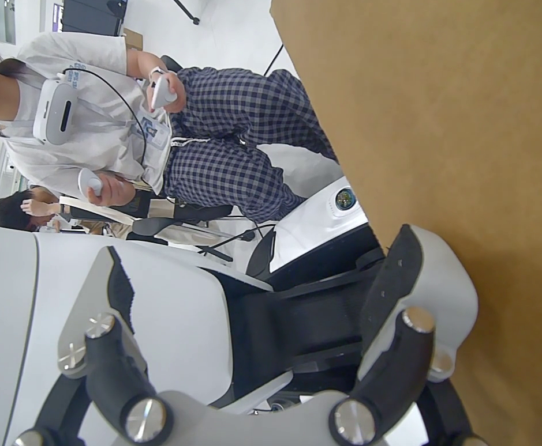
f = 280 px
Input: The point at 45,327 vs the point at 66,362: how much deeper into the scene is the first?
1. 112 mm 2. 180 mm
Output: 1.
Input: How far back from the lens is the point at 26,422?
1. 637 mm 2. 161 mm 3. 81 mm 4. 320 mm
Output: 2.
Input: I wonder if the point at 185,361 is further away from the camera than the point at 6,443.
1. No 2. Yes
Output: 2.
